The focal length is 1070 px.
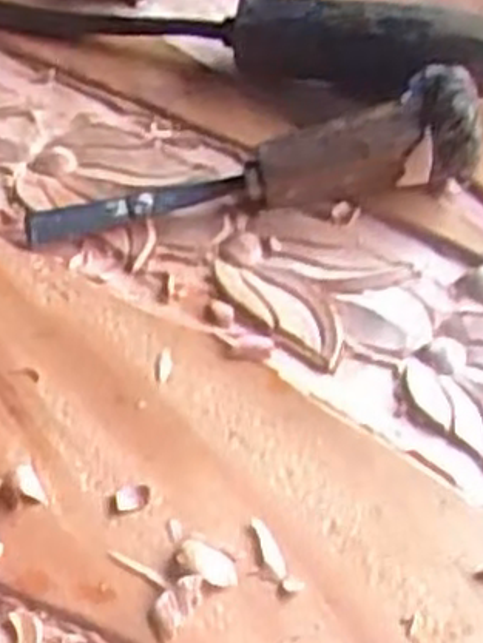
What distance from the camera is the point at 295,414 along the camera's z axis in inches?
15.02

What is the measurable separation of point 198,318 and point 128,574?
4.29 inches

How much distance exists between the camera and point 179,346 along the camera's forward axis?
399 mm

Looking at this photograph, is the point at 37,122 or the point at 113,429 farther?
the point at 37,122

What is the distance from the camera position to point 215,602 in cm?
33.7

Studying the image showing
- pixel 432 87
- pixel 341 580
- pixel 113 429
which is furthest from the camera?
pixel 432 87

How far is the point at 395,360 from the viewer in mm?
397

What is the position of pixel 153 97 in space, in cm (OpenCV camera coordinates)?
(-3.8, -9.6, 47.4)

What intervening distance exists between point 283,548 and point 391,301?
0.114 metres

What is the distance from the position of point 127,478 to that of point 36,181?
5.78 inches

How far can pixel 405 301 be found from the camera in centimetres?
41.4

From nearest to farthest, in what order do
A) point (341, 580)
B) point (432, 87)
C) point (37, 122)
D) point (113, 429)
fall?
1. point (341, 580)
2. point (113, 429)
3. point (432, 87)
4. point (37, 122)

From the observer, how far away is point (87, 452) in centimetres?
37.2

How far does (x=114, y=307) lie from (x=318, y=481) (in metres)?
0.106

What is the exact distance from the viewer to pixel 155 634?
1.092ft

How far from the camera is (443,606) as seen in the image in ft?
1.109

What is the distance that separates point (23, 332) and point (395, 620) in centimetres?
17.3

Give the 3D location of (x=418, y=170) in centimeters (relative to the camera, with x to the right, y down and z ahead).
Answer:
(6.9, -5.8, 42.6)

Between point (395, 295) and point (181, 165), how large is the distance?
10.6cm

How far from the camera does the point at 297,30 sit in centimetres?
45.4

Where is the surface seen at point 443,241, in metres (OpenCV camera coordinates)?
(0.079, -0.031, 0.428)

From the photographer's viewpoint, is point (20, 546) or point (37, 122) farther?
point (37, 122)

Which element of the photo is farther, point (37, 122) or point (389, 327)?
point (37, 122)
